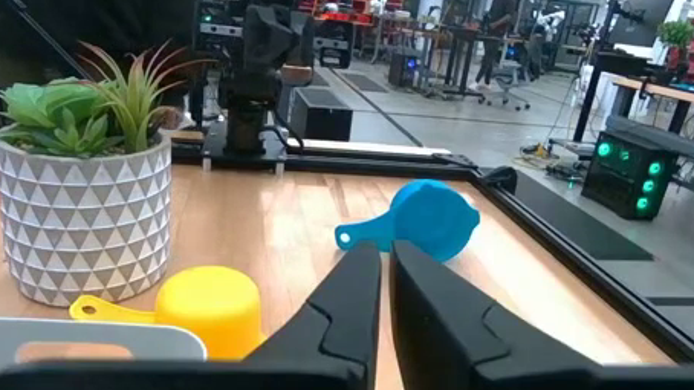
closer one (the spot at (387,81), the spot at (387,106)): The spot at (387,106).
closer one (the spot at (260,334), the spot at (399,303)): The spot at (399,303).
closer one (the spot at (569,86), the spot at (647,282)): The spot at (647,282).
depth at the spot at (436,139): 3.81m.
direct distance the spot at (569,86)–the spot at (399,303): 5.30m.
